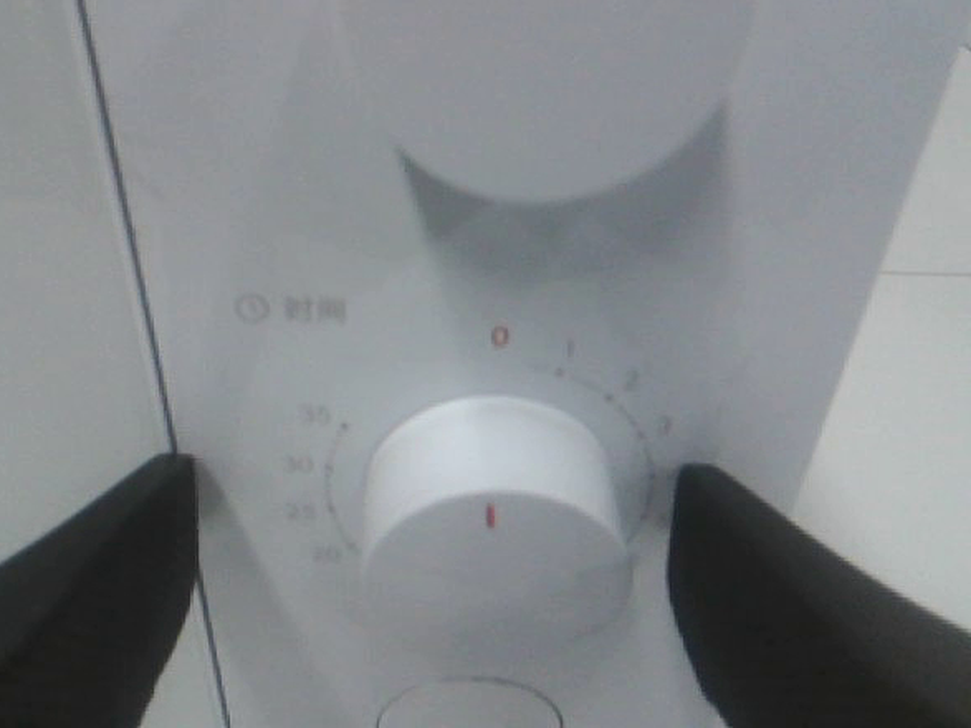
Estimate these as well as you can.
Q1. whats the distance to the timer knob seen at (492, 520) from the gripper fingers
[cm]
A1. 1.9 centimeters

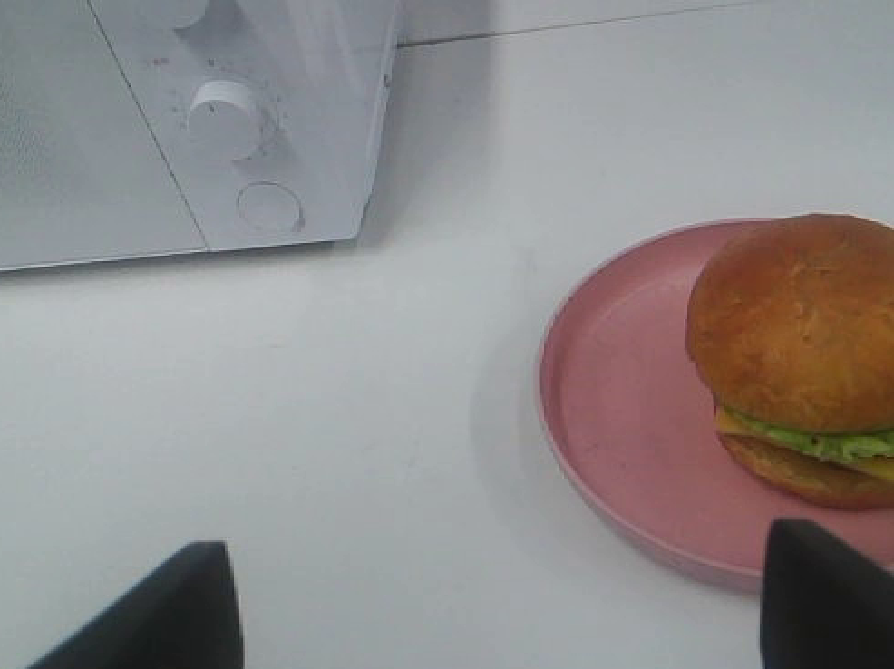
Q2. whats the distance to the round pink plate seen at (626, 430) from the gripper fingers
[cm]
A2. 31.3 centimeters

